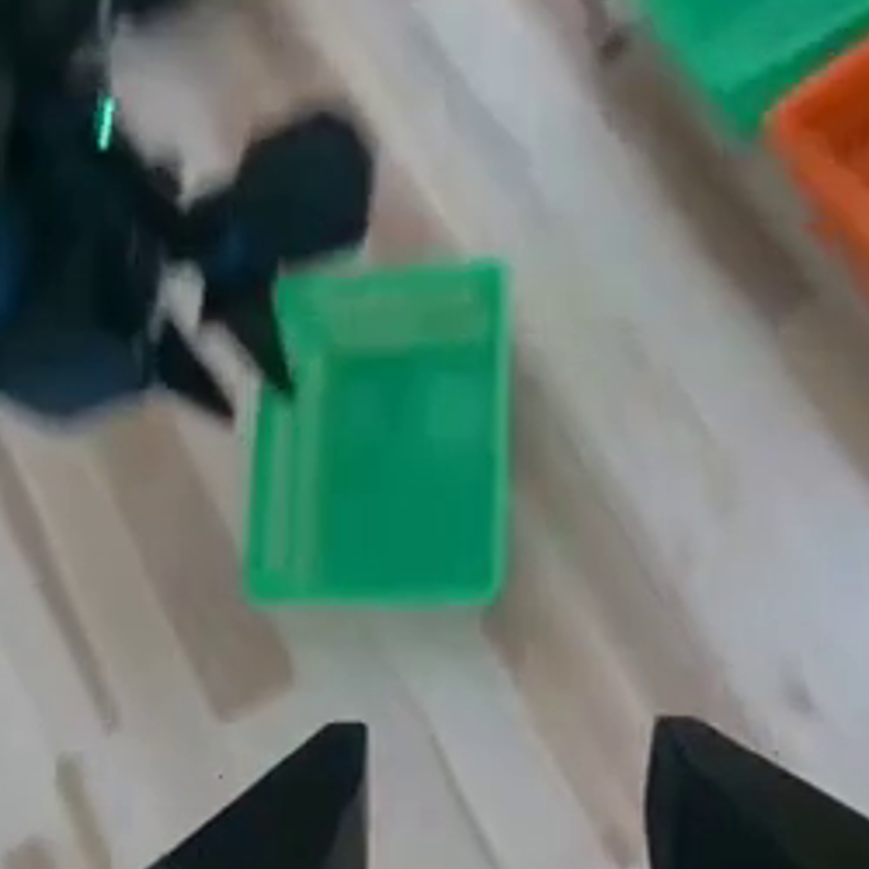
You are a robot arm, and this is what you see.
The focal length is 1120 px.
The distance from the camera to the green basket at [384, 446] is 545 millimeters.
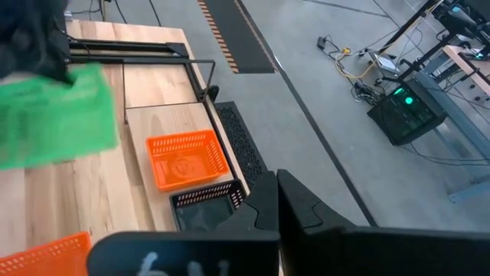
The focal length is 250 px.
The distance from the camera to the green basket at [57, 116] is 308 millimeters.
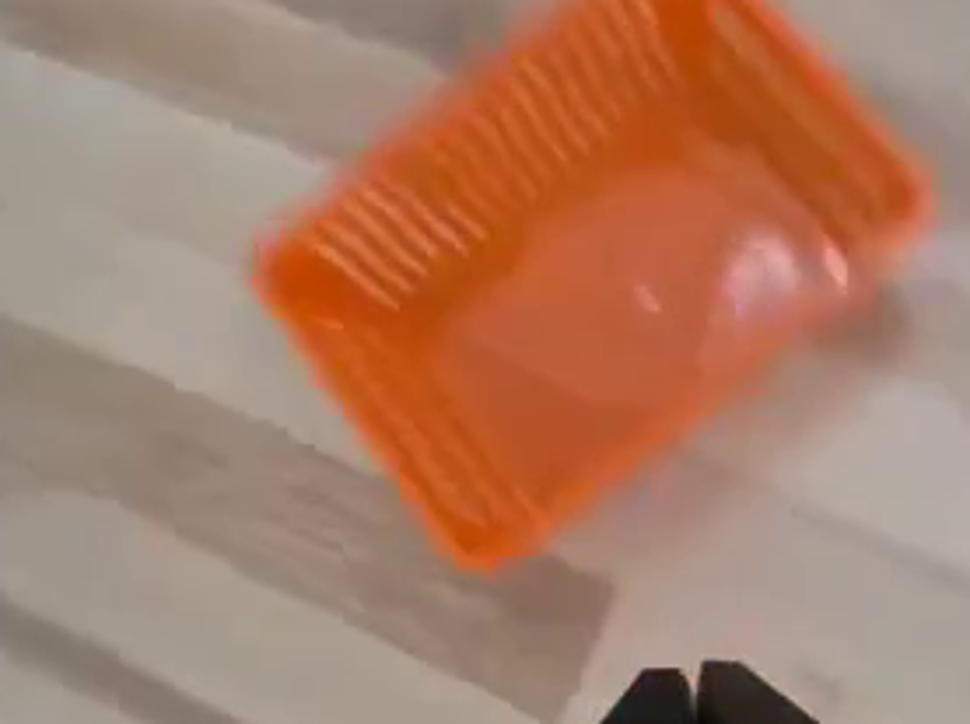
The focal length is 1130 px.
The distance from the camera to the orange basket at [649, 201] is 354 millimeters.
